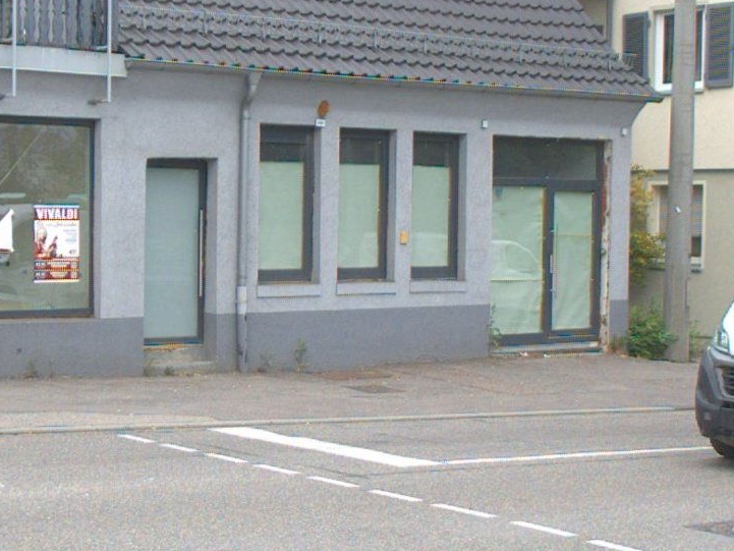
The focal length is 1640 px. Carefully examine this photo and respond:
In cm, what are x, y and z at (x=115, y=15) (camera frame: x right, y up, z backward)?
(-283, 279, -1838)

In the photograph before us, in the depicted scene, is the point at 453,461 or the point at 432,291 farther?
the point at 432,291

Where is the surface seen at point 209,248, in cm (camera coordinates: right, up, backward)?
(-191, 32, -1996)

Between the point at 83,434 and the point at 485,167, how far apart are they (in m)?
9.49

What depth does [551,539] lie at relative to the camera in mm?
10199

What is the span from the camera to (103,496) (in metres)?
10.8

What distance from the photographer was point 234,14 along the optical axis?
67.8 ft

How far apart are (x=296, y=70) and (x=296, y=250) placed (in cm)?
224

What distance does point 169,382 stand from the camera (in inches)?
734

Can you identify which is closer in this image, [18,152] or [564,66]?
[18,152]

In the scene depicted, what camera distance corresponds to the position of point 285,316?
20535 millimetres

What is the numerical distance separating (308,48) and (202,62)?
1.87 meters

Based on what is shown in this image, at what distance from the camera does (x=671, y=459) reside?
14533mm

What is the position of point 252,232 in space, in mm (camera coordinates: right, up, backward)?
(-1389, 499, -20071)

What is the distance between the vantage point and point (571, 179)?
24072 millimetres

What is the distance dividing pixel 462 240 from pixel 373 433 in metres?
7.08

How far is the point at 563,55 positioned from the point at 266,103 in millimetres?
5911

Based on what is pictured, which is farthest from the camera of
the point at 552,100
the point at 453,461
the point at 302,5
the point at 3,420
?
the point at 552,100

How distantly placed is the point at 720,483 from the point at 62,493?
205 inches

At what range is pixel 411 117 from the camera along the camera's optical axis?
21.7m

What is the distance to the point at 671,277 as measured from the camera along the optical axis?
24.8 metres

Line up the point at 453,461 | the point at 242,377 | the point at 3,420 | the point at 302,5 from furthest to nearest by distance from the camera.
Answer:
the point at 302,5 > the point at 242,377 > the point at 3,420 > the point at 453,461

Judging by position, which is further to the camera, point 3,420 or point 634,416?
point 634,416
